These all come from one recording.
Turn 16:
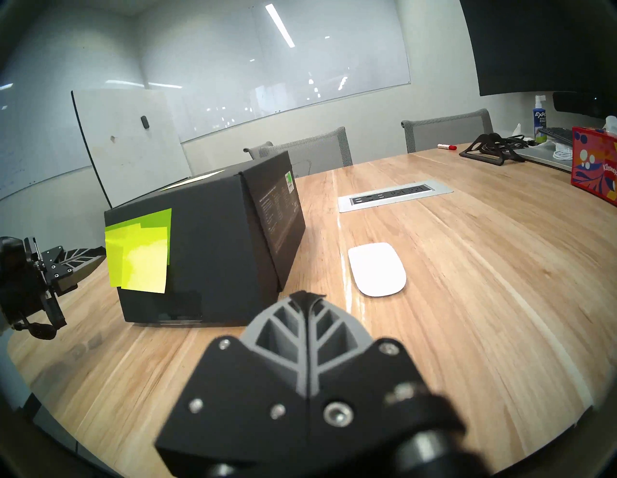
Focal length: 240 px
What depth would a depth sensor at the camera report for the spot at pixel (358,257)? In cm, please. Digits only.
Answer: 29.8
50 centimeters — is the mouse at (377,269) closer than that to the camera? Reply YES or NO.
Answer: YES
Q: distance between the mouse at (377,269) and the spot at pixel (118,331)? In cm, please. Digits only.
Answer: 36.3
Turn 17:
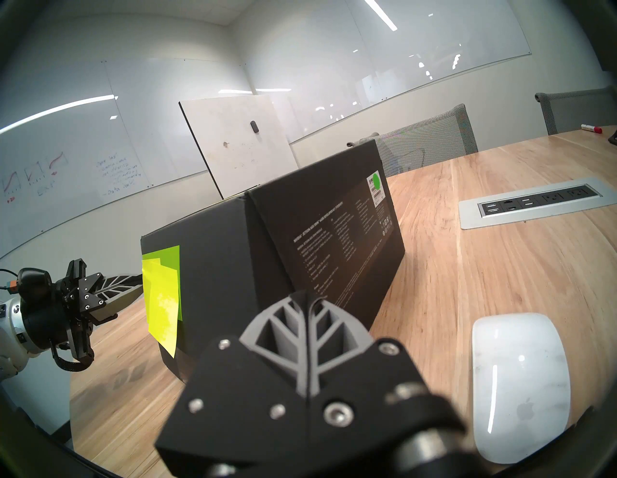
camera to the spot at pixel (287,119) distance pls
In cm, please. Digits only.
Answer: 288.9
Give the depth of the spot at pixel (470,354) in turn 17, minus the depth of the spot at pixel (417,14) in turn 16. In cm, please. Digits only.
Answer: -150.0
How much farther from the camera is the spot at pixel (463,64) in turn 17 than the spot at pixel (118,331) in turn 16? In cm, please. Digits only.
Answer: 150.2
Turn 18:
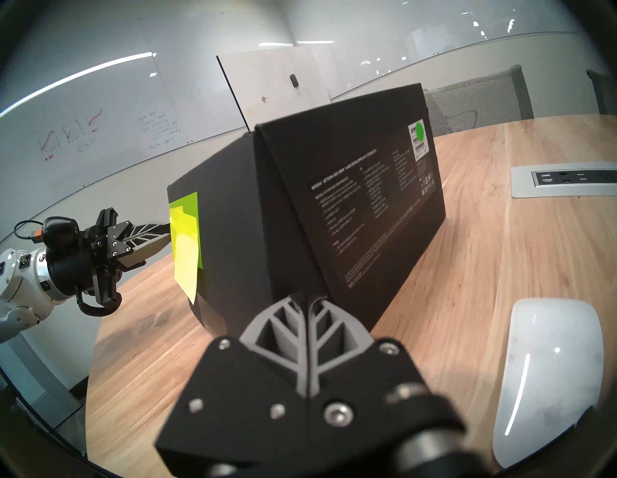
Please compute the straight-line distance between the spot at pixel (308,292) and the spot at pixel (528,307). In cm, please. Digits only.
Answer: 13.7
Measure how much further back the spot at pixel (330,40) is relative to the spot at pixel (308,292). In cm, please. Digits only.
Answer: 229.4
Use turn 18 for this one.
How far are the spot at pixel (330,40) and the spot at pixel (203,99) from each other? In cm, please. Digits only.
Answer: 163.1
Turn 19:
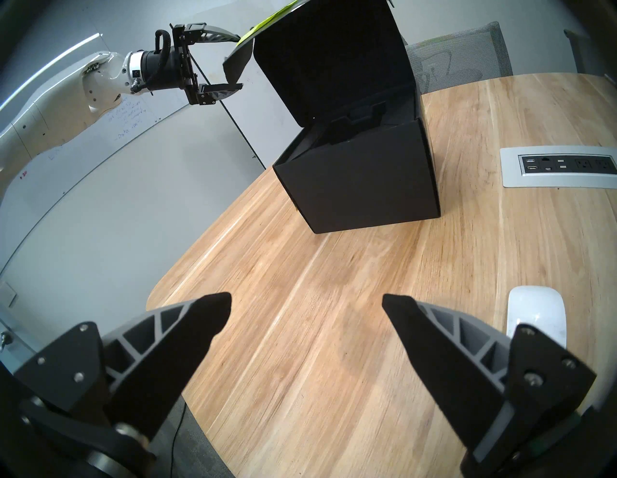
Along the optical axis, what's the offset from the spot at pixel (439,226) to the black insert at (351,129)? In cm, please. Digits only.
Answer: 11.3
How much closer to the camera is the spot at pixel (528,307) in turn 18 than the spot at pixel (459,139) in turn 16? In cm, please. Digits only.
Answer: 91.5
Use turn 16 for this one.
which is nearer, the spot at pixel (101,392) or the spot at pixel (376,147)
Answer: spot at pixel (101,392)
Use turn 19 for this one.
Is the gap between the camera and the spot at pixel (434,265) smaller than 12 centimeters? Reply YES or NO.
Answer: NO
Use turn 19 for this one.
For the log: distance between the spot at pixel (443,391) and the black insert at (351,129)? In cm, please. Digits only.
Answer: 44.8
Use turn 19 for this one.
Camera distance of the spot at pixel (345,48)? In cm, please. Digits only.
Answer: 38.6
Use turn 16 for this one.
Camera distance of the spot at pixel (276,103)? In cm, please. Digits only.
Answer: 253.6
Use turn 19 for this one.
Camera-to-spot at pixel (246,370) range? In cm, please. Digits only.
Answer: 29.9
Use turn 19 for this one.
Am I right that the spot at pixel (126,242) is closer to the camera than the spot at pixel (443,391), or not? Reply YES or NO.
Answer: NO
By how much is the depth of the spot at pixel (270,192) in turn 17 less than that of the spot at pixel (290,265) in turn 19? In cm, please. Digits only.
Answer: 28.7
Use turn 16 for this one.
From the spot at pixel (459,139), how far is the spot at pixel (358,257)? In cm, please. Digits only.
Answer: 110.5
